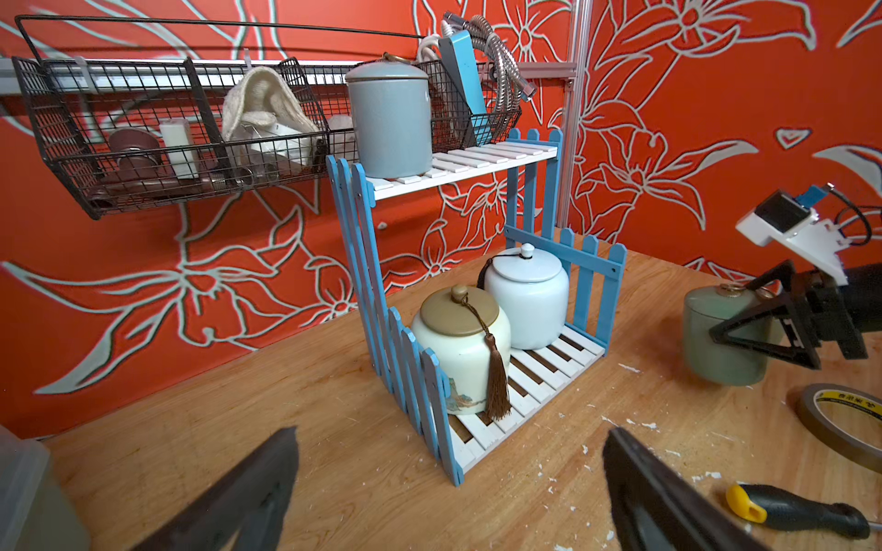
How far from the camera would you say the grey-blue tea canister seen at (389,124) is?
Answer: 281 mm
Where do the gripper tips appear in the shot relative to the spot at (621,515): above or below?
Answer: Above
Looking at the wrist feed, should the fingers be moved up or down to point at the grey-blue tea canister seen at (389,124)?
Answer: Up
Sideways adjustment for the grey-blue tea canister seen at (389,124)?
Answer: Left by 51 mm
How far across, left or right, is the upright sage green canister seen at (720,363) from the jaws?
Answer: Right by 320 mm
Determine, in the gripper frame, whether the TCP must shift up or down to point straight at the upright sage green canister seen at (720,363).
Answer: Down
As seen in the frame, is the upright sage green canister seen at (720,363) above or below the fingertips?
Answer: Above
